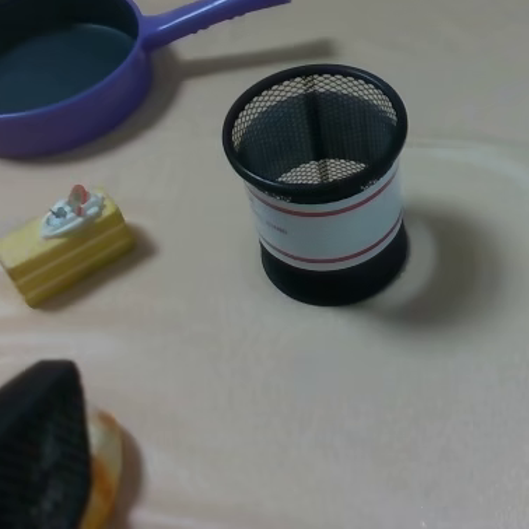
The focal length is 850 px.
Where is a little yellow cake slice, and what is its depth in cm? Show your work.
Pixel: (83, 234)
Opposite edges: (46, 214), (84, 275)
Span in pixels = √((84 - 46)² + (275 - 214)²) = 72 px
True span ≈ 3.9 cm
Depth = focal length · true span / span in pixels = 850 · 3.9 / 72 = 46.0 cm
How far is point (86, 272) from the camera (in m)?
0.475
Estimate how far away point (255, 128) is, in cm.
44.3
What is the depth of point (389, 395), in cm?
42.1
